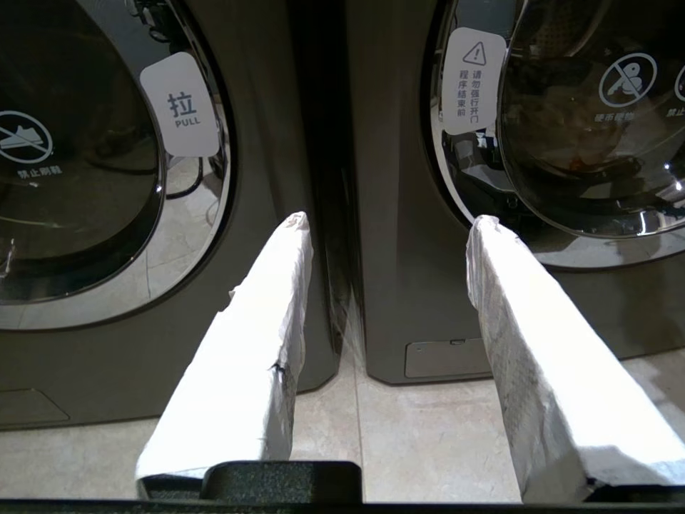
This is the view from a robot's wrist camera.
Is it the spot at pixel 15,299 or the spot at pixel 22,446 that's farther from the camera?
1) the spot at pixel 22,446
2) the spot at pixel 15,299
Answer: 1)
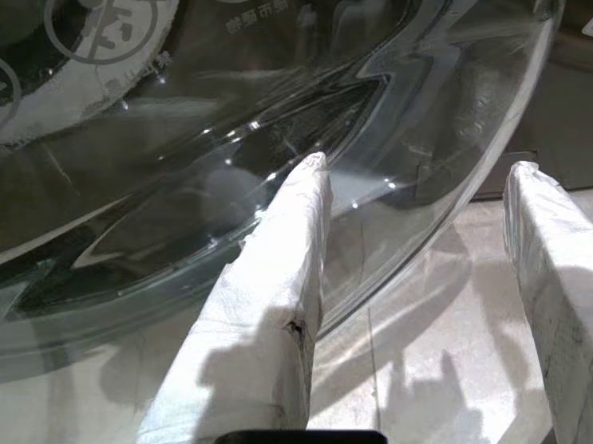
Is it the spot at pixel 529,359 or the spot at pixel 564,93 that's farther from the camera?
1) the spot at pixel 529,359
2) the spot at pixel 564,93
Answer: 1)
